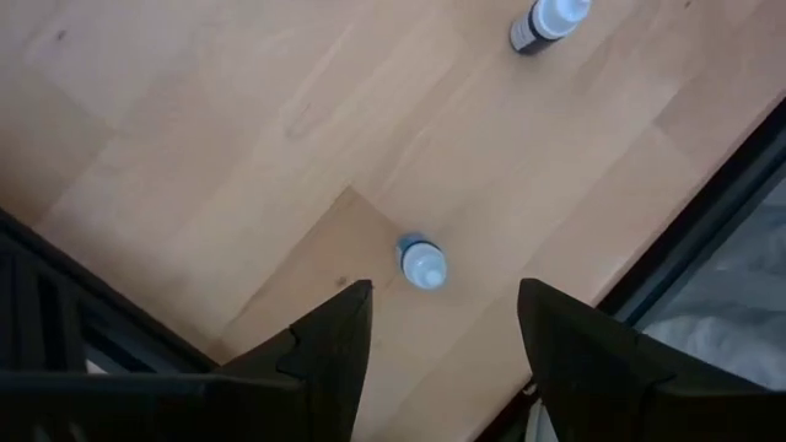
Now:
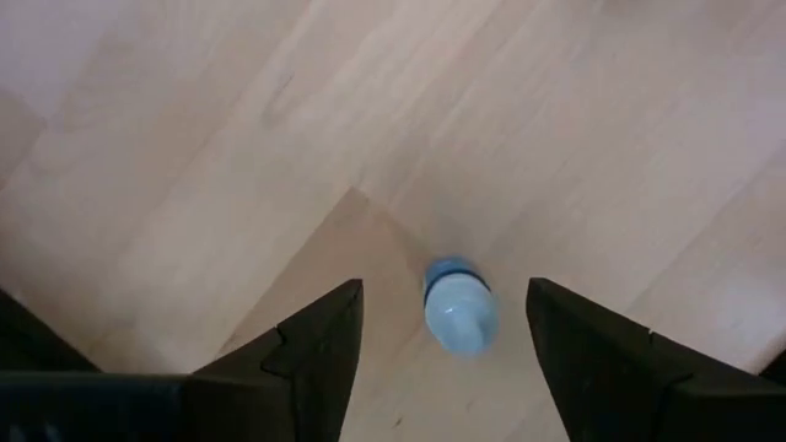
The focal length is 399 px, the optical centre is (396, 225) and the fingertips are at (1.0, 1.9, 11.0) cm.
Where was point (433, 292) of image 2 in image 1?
[407, 254]
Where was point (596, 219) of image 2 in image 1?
[505, 206]
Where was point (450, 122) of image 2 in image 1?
[417, 141]
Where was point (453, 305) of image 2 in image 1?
[420, 262]
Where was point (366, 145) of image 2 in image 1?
[359, 158]
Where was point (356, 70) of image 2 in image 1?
[354, 104]
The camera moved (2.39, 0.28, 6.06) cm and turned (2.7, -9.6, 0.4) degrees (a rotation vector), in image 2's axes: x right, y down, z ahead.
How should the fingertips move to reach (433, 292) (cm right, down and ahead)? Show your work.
Same point in image 1: (407, 254)
Lens distortion: small
With the camera's turn undone = (407, 254) rotated by (-2.7, 9.6, -0.4) degrees = (475, 273)
Disparity in x = 475 - 433 = 42 px
Pixels from centre = 475 - 396 = 79 px
Depth = (focal length × move right - pixels from centre × move ahead) / disparity = (399 × 2.39 - 79 × 6.06) / 42 = (953.61 - 478.74) / 42 = 474.87 / 42 = 11.3 cm
Right of the camera = (x - centre x) × depth / focal length = (433 - 396) × 11.3 / 399 = 1.0 cm
Down from the camera = (y - centre y) × depth / focal length = (292 - 225) × 11.3 / 399 = 1.9 cm
Offset = (right, down, depth) - fingertips = (1.0, 1.9, 11.3) - (1.0, 1.9, 11.0) = (0.0, 0.0, 0.3) cm
Between the fingers? yes
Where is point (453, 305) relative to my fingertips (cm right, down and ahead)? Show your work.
Same point in image 1: (420, 262)
Lens distortion: small
With the camera's turn undone = (420, 262) rotated by (-2.7, 9.6, -0.4) degrees = (489, 282)
Disparity in x = 489 - 453 = 36 px
Pixels from centre = 489 - 396 = 93 px
Depth = (focal length × move right - pixels from centre × move ahead) / disparity = (399 × 2.39 - 93 × 6.06) / 36 = (953.61 - 563.58) / 36 = 390.03 / 36 = 10.8 cm
Right of the camera = (x - centre x) × depth / focal length = (453 - 396) × 10.8 / 399 = 1.5 cm
Down from the camera = (y - centre y) × depth / focal length = (305 - 225) × 10.8 / 399 = 2.2 cm
Offset = (right, down, depth) - fingertips = (1.5, 2.2, 10.8) - (1.0, 1.9, 11.0) = (0.5, 0.3, -0.2) cm
Between the fingers? yes
